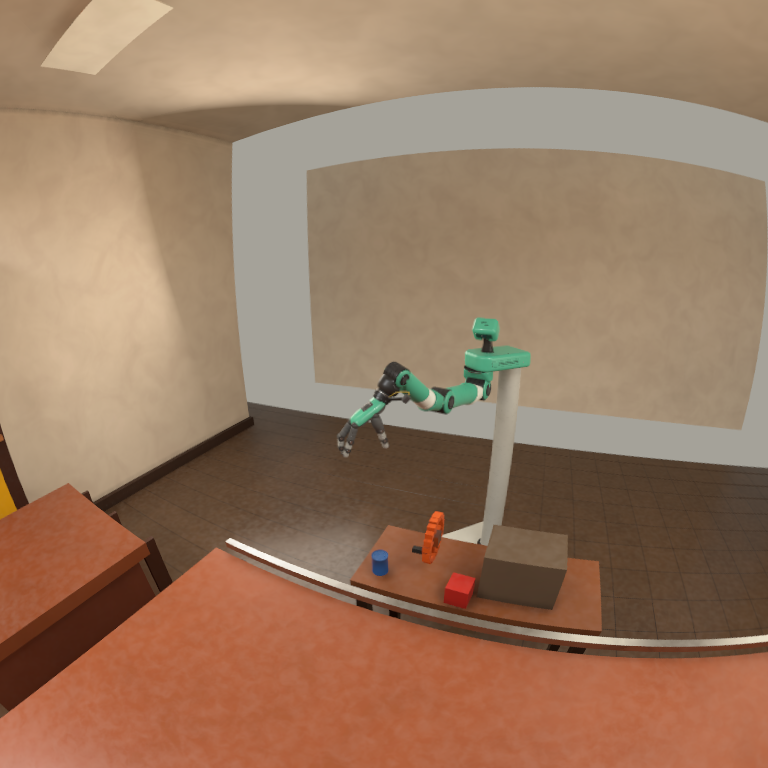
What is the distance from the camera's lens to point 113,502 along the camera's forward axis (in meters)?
3.01

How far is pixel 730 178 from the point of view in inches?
126.85

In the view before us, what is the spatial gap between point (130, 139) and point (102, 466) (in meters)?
3.26

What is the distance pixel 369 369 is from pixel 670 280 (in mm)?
4906

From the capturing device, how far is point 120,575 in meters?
1.32

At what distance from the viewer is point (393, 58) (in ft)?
7.45

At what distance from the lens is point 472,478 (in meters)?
3.66

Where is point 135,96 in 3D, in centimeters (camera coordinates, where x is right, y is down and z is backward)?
(-217.2, -251.3, -216.4)

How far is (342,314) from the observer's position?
247.15 inches

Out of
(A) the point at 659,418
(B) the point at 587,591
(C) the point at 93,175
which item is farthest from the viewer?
(A) the point at 659,418

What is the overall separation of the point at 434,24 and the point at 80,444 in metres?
4.47

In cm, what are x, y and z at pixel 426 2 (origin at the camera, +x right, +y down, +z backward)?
(26.3, -235.8, -151.2)

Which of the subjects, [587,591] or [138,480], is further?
[138,480]

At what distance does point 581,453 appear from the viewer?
3.99 metres

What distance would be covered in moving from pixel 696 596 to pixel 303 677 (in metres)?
2.69

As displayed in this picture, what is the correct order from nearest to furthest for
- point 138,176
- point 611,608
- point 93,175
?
point 611,608
point 93,175
point 138,176

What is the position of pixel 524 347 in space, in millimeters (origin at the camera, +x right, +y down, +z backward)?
(2029, -527, -5257)

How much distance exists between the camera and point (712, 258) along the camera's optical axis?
12.223 ft

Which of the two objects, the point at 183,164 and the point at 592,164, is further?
the point at 592,164

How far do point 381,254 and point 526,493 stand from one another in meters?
4.10

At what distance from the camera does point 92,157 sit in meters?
2.36

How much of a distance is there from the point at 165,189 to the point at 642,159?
19.591 feet

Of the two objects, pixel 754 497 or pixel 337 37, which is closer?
pixel 337 37
